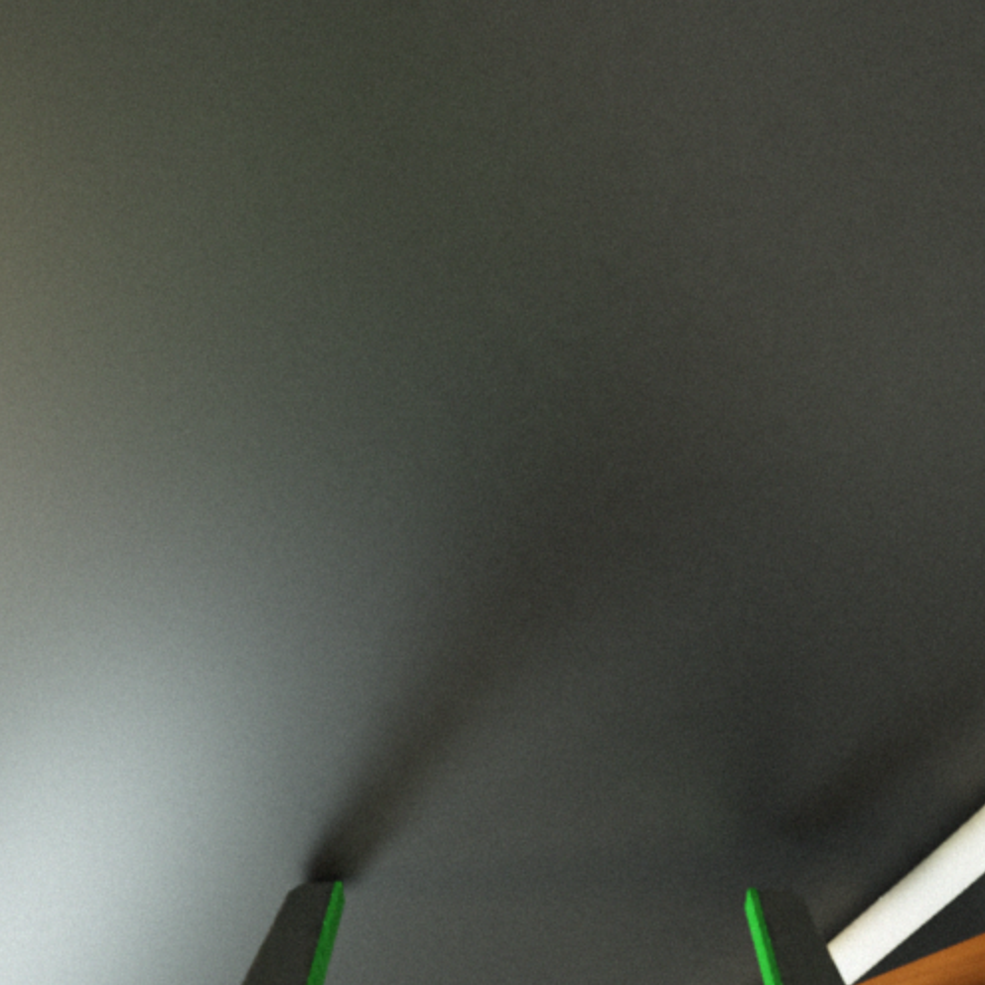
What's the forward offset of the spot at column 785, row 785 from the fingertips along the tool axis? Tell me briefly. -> Still 0.6 centimeters.
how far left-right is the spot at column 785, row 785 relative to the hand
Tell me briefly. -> I'd say 3.4 centimeters right.
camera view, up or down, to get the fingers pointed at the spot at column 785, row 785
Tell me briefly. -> Up.
